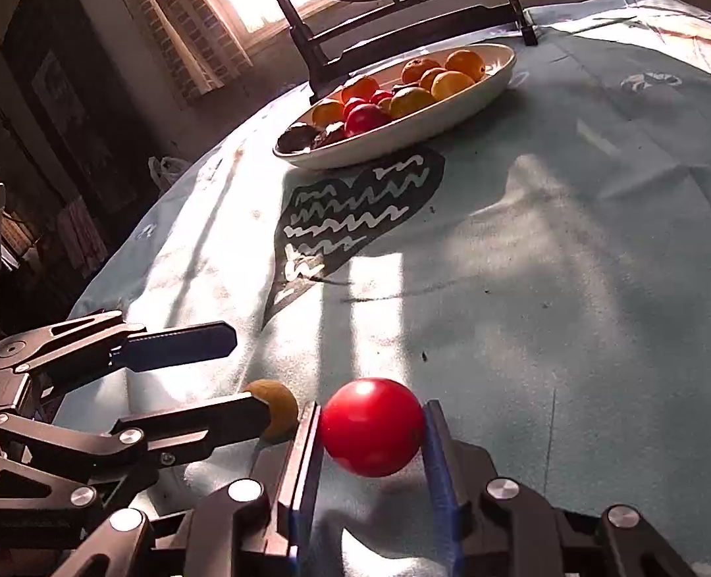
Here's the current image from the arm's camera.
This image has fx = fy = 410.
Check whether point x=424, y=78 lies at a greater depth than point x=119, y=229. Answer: no
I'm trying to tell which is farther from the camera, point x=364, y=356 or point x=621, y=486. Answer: point x=364, y=356
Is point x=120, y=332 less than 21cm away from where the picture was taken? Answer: yes
